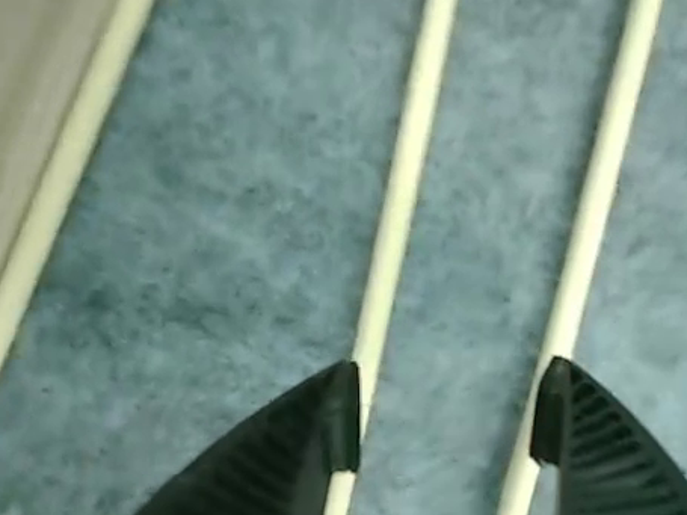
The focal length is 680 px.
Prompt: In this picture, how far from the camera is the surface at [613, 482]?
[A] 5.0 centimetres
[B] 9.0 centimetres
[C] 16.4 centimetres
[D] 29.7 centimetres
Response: [B]

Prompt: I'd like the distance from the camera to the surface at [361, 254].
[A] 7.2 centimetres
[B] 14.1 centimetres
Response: [B]

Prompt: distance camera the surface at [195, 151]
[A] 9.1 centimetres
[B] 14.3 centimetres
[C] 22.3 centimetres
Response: [B]

